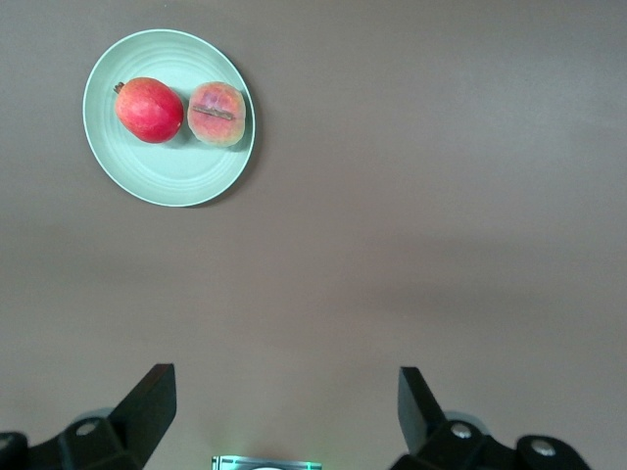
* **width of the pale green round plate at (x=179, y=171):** 227 mm
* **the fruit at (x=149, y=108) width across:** 80 mm
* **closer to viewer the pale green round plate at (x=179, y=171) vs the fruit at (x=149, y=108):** the fruit
